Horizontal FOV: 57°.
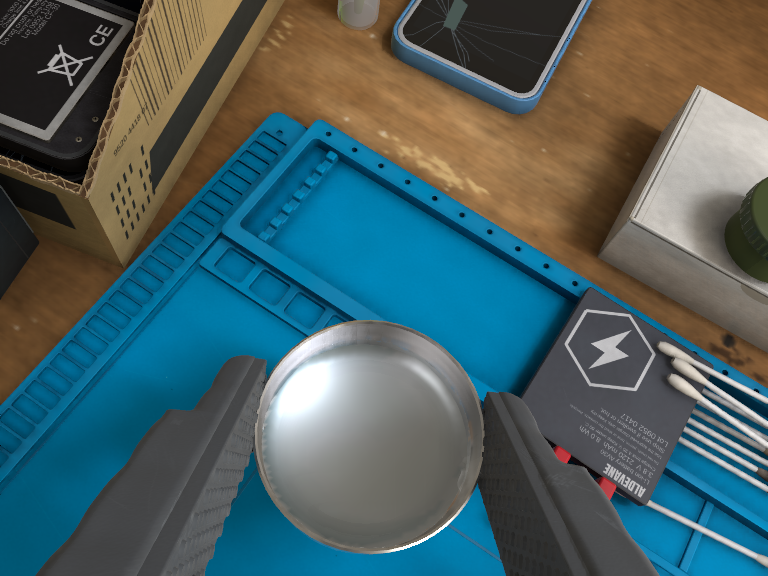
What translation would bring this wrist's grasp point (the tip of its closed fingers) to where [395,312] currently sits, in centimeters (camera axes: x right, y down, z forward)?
(0.8, -2.6, 9.2)

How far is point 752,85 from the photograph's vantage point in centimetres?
37.5

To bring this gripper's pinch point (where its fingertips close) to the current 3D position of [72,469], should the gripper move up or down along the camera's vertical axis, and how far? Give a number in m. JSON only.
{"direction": "down", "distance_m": 0.030}

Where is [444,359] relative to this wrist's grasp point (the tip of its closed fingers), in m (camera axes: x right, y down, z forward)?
(0.021, -0.015, 0.003)

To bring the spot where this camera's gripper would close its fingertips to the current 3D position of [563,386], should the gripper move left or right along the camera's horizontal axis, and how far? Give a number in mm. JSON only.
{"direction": "right", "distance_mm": 74}

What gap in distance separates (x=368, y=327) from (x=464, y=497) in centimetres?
5.5

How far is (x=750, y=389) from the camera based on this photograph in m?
0.287

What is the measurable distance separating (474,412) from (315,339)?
0.164 feet

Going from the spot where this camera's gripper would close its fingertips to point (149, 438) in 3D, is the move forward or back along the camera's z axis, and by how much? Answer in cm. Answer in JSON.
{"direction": "back", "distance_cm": 6.5}

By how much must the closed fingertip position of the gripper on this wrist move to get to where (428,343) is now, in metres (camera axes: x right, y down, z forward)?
(0.017, -0.020, 0.002)

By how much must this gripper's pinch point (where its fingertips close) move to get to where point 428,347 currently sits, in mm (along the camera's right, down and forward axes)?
(17, -19, 4)

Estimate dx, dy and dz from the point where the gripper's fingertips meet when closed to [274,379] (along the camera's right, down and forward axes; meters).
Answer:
(-0.027, -0.011, -0.005)

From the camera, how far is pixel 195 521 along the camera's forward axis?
0.390 ft

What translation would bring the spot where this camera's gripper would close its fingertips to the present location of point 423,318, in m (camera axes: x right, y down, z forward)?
(0.020, -0.023, 0.092)

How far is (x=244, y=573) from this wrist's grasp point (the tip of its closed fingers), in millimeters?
90

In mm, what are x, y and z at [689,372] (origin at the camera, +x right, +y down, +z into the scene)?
(122, 34, 284)

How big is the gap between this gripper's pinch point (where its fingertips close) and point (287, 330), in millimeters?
92

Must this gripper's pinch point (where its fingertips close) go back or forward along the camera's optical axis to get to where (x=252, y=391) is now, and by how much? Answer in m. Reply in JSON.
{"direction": "back", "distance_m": 0.028}

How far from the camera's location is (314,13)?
0.362 m
